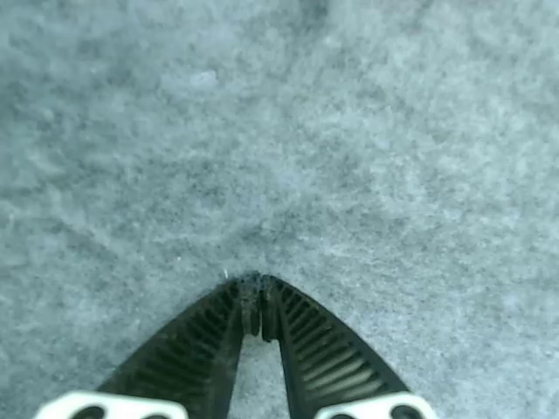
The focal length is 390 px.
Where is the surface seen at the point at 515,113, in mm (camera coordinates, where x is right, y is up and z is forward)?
(67, 28, 117)

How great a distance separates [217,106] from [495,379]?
0.405ft

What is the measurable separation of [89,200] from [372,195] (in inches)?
3.21

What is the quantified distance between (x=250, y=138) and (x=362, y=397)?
0.237ft

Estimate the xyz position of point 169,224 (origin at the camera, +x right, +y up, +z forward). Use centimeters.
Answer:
(-3.5, -0.4, 11.5)

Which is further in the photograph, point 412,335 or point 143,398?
point 412,335

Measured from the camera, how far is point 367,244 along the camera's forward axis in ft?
0.390

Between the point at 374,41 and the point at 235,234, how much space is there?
0.068 m

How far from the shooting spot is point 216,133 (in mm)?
112

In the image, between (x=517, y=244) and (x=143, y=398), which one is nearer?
(x=143, y=398)

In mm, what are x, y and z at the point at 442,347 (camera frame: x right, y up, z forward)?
(49, -44, 127)

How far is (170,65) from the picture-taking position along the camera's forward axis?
0.109 meters

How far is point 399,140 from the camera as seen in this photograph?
4.52 inches

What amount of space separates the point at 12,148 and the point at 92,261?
0.124 ft

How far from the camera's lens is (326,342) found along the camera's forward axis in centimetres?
9.3

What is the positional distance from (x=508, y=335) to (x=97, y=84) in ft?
0.478

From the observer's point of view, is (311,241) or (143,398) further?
(311,241)

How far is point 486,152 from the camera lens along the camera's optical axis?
117 millimetres

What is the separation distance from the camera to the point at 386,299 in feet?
0.404

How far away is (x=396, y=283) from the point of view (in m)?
0.122

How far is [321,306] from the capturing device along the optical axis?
0.105 m
